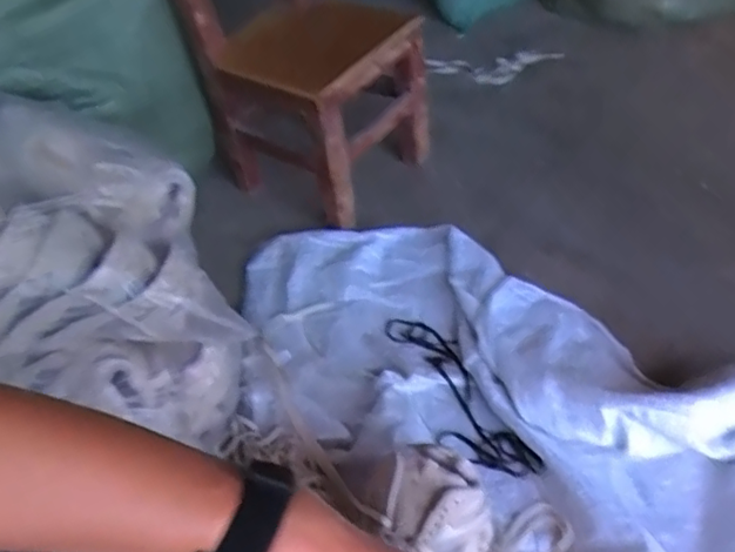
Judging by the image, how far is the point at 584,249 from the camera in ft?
3.92

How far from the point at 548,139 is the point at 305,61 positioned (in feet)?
1.85

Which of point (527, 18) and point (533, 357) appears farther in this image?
point (527, 18)

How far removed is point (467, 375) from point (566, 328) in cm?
17.6

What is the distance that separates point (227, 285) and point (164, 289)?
0.56 meters

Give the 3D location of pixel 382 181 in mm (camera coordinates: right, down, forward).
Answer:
(29, -186, 1323)

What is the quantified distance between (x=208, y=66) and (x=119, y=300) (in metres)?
0.48

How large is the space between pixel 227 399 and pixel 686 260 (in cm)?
81.9

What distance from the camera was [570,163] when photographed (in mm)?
1332

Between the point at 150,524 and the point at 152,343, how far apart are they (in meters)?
0.55

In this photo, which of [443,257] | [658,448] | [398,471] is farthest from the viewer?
[443,257]

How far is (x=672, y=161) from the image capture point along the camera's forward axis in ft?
4.34

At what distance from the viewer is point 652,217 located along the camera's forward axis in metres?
1.24

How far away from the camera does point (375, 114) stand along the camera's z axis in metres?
1.15

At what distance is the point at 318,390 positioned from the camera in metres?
0.98

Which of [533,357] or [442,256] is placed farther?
[442,256]

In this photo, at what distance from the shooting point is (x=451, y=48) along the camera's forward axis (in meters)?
1.57

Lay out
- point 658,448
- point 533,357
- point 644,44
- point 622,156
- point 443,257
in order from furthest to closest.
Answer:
point 644,44
point 622,156
point 443,257
point 533,357
point 658,448

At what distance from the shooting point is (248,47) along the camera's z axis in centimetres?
100.4

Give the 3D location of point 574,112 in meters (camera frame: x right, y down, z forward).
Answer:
(0.441, -0.349, 1.430)

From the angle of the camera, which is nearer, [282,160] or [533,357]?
[533,357]

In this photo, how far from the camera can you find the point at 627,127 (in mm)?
1393

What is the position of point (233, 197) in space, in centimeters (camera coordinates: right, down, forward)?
(-24.7, -14.3, 123.4)
